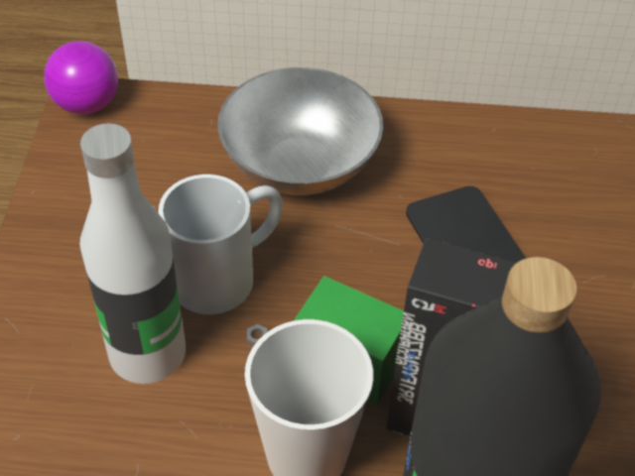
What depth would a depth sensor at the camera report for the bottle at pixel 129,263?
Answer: About 66.3 cm
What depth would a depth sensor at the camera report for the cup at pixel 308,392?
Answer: About 72.7 cm
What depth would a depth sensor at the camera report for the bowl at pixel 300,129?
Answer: About 94.2 cm
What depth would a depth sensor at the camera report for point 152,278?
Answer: About 68.2 cm
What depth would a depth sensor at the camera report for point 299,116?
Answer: About 94.2 cm
